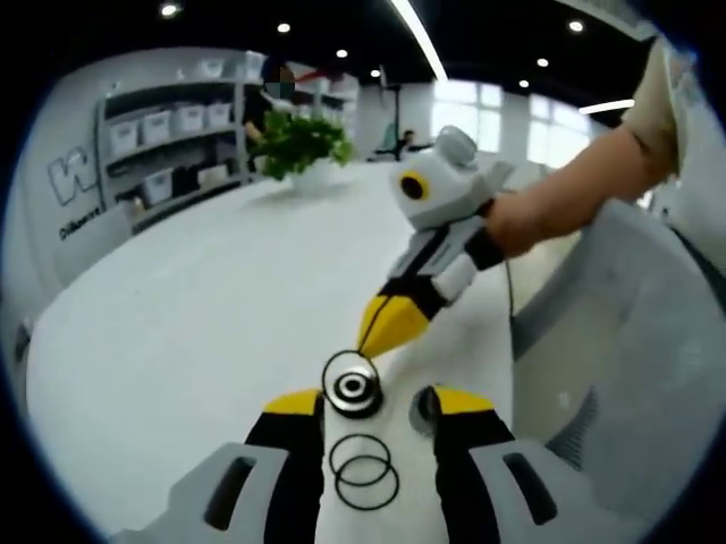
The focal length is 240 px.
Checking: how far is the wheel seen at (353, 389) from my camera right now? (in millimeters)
about 173 millimeters
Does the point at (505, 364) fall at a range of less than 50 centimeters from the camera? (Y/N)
Y
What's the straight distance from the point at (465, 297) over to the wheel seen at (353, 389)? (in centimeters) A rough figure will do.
about 20 centimeters
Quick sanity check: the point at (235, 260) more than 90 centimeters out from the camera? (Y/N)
N
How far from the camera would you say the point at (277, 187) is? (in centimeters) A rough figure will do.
about 96 centimeters
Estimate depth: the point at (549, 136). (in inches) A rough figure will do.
about 119 inches
